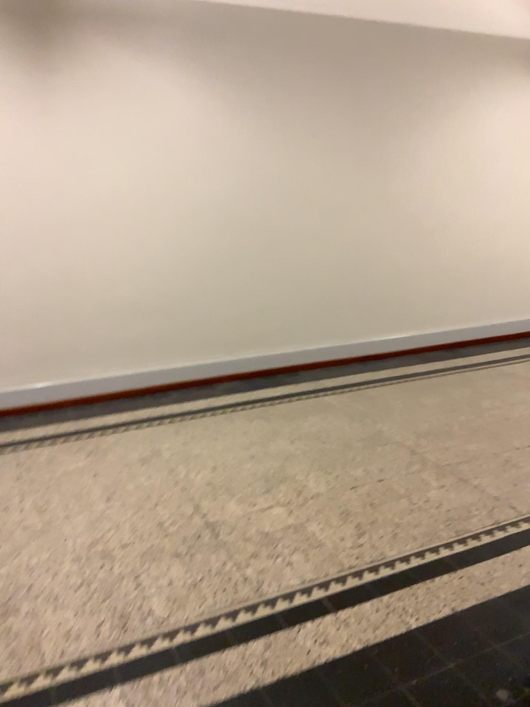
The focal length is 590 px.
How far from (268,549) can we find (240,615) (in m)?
0.45

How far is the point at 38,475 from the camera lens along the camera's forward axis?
3.42 meters

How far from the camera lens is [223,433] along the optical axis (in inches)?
157

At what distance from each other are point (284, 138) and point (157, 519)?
3.43m

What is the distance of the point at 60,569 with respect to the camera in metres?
2.52

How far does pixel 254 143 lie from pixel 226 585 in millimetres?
3661

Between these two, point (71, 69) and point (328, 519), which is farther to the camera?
point (71, 69)

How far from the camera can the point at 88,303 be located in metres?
4.59

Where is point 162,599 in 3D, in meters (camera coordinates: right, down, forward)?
(-0.40, 0.99, 2.30)

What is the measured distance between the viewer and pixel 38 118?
417cm

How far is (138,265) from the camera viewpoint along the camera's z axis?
4.70m

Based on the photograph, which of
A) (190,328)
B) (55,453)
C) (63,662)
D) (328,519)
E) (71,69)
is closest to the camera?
(63,662)

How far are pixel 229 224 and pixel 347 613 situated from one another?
346 cm

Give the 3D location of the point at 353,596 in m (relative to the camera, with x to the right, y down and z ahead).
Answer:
(0.35, 0.98, 2.29)

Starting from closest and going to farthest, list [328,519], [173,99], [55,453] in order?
[328,519] → [55,453] → [173,99]

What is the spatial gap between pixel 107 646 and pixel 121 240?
3208 mm

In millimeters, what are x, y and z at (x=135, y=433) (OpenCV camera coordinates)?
(-882, 603, 4027)

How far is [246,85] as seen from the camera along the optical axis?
4.77m

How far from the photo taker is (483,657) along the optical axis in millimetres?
1966

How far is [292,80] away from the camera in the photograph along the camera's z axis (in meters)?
4.92

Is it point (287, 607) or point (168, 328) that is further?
point (168, 328)

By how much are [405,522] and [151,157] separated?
129 inches

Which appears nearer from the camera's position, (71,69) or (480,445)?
(480,445)
